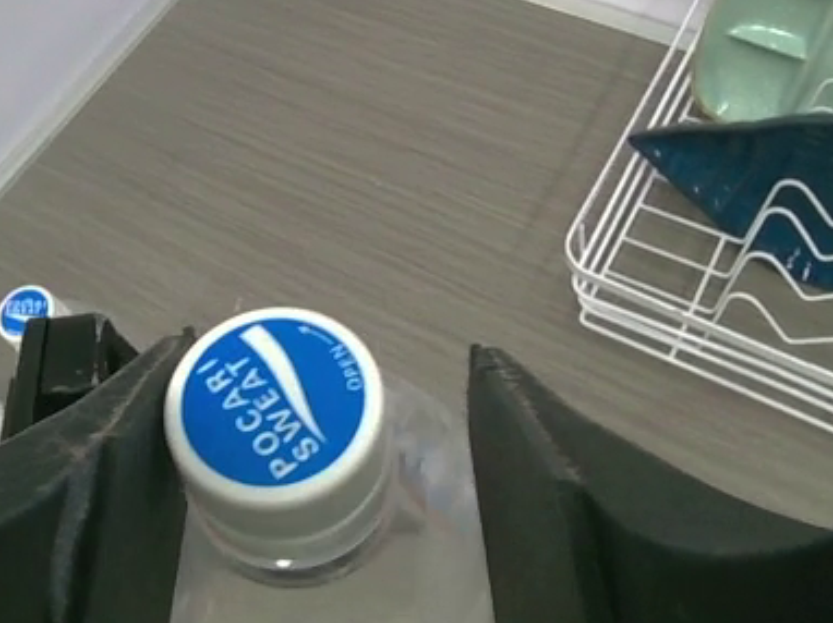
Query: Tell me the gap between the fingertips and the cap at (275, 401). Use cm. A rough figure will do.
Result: 4 cm.
